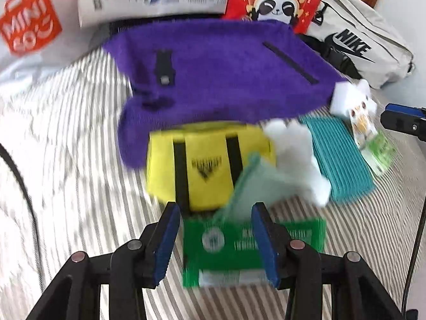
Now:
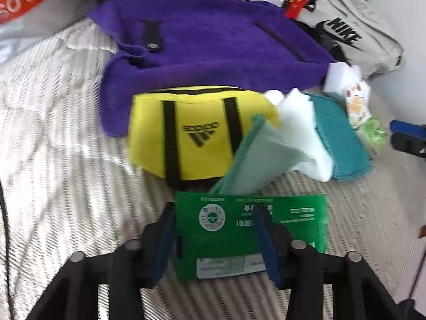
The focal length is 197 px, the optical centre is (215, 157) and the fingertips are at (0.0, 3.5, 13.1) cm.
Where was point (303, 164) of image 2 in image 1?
[300, 194]
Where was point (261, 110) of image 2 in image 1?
[259, 146]
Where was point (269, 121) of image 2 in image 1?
[266, 158]
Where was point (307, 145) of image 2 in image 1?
[304, 175]
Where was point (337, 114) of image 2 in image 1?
[341, 136]
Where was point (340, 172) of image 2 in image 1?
[340, 194]
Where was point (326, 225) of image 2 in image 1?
[324, 246]
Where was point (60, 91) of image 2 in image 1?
[84, 124]
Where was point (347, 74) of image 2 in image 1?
[351, 94]
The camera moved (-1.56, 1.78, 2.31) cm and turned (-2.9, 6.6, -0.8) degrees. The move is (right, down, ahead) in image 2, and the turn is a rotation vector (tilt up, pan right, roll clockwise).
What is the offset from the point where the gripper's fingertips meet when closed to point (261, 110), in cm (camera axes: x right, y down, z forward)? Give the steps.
In image 1: (259, 146)
Lens distortion: small
With the camera's turn undone = (259, 146) rotated by (2.9, -6.6, 0.8) degrees = (236, 137)
Shift in y = 137 - 110 = 27 px
Pixels from centre = 137 - 157 = -20 px
Depth = (focal length * move down - pixels from centre * move ahead) / shift = (197 * 1.78 - (-20) * 2.31) / 27 = (350.66 - (-46.2)) / 27 = 396.86 / 27 = 14.7 cm
Right of the camera ≈ 3.6 cm
Down from the camera ≈ -3.7 cm
From the fingertips = (right, down, depth) - fingertips = (3.6, -3.7, 14.7) - (0.0, 3.5, 13.1) = (3.6, -7.2, 1.6) cm
Would closing now pinch that exact spot? no
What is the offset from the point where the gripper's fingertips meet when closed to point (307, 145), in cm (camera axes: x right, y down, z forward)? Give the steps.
In image 1: (304, 175)
Lens distortion: small
With the camera's turn undone = (304, 175) rotated by (2.9, -6.6, 0.8) degrees = (277, 165)
Shift in x = 277 - 307 = -30 px
Pixels from centre = 277 - 215 = 62 px
Depth = (focal length * move right - pixels from centre * move ahead) / shift = (197 * (-1.56) - 62 * 2.31) / (-30) = (-307.32 - 143.22) / (-30) = -450.54 / (-30) = 15.0 cm
Right of the camera ≈ 7.7 cm
Down from the camera ≈ -1.0 cm
From the fingertips = (right, down, depth) - fingertips = (7.7, -1.0, 15.0) - (0.0, 3.5, 13.1) = (7.7, -4.5, 1.9) cm
Would closing now pinch that exact spot? no
